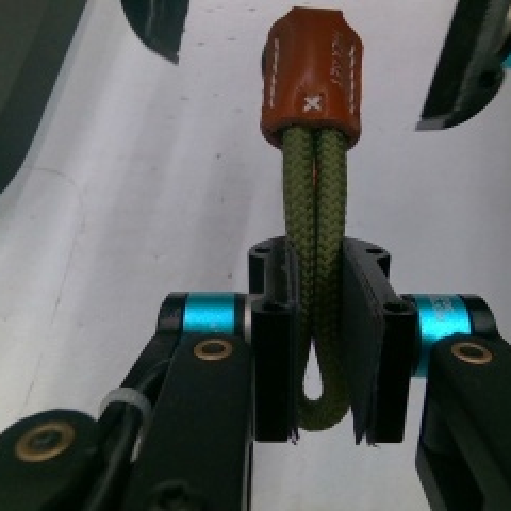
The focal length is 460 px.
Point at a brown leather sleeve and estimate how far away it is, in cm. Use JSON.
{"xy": [311, 50], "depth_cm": 9.4}
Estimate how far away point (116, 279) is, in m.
0.225
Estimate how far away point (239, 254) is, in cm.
23.1
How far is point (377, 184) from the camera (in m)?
0.246
